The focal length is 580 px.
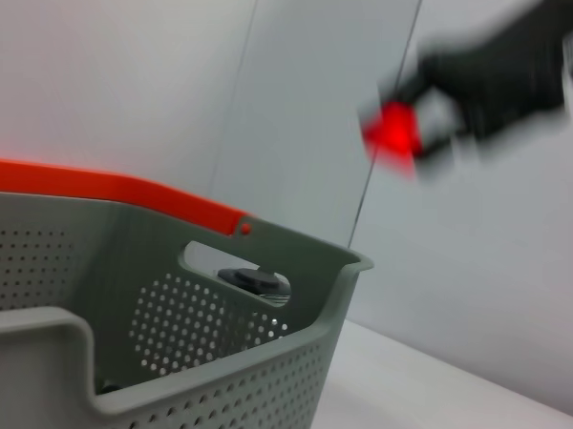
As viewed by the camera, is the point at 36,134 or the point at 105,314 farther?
the point at 105,314

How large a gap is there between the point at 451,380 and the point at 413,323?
131 millimetres

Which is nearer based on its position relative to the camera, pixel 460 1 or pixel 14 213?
pixel 14 213

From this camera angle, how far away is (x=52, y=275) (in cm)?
47.2

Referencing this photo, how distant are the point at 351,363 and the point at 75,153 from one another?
45.4 cm

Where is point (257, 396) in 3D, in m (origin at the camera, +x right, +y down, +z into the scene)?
(-0.015, 0.094, 0.301)

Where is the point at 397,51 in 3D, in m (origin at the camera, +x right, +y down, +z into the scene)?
(0.170, -0.249, 0.895)

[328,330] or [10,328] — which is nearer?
[10,328]

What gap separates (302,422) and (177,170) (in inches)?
11.21

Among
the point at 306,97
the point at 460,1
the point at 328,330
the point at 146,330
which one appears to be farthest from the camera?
the point at 460,1

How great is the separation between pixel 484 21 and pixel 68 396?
830 millimetres

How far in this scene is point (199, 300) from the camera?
0.495 metres

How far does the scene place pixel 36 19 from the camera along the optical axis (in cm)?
40.7

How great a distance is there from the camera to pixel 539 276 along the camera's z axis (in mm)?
838

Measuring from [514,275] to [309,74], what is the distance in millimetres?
418

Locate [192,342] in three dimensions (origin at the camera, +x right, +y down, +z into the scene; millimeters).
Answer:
(-80, 109, 494)

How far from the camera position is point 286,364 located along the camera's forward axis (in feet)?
1.054

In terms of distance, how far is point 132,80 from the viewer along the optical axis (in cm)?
49.1

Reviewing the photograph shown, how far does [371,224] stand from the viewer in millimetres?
937

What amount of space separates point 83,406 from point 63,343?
0.027 meters

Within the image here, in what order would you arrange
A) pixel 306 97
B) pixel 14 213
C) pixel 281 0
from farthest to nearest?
pixel 306 97
pixel 281 0
pixel 14 213

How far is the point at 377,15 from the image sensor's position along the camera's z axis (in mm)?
818

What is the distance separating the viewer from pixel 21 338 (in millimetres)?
161
